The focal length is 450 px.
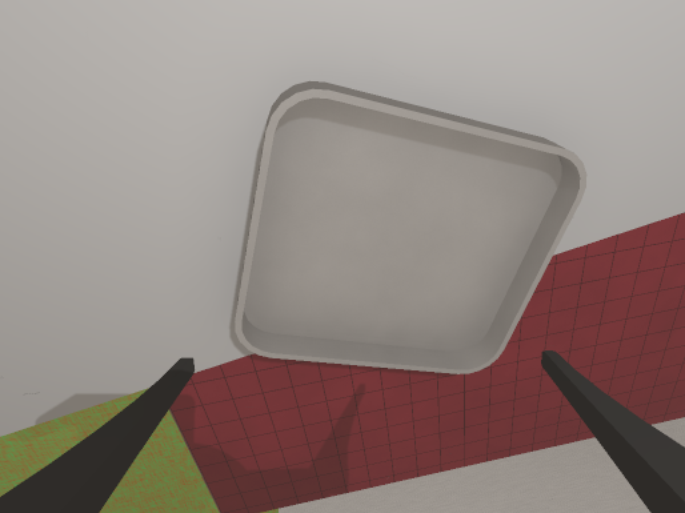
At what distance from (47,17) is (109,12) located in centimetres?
2.5

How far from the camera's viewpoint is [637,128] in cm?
24.9

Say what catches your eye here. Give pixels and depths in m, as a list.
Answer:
- tray (396, 232): 0.261 m

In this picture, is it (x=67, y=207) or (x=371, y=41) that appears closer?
(x=371, y=41)

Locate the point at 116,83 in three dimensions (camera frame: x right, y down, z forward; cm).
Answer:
(-10.1, -7.8, 20.9)

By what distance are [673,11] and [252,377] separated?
0.32 metres

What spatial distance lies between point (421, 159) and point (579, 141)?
92 mm

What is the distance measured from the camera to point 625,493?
24.05 inches

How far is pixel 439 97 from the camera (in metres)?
0.23

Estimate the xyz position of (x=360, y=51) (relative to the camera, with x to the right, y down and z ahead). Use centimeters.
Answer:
(0.9, -9.7, 21.3)

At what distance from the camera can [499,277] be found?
0.939ft

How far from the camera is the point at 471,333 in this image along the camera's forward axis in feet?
1.01

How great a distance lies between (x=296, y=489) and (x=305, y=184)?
0.27 m

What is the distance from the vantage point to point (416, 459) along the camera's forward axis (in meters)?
0.38

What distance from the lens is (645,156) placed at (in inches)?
10.19

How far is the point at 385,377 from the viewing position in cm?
32.4
